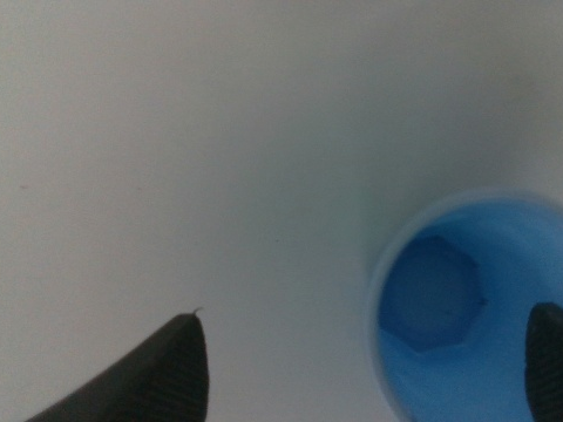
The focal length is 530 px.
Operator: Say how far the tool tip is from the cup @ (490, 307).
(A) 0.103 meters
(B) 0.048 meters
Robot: A
